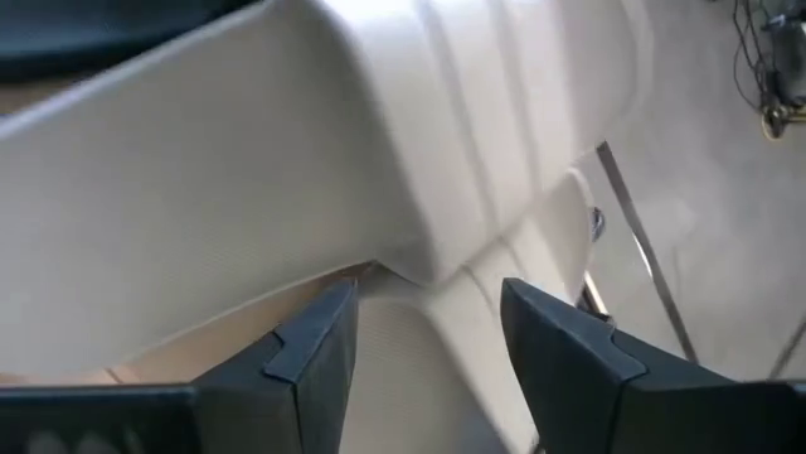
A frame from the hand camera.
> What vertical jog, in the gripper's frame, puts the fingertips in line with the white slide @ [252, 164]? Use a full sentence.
In gripper coordinates, the vertical delta from the gripper's pointing axis to the white slide @ [252, 164] is 2.9 cm up.
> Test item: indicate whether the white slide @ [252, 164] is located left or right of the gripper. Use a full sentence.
Relative to the end effector, the white slide @ [252, 164] falls on the left.
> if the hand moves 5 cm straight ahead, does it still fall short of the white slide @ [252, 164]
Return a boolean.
false
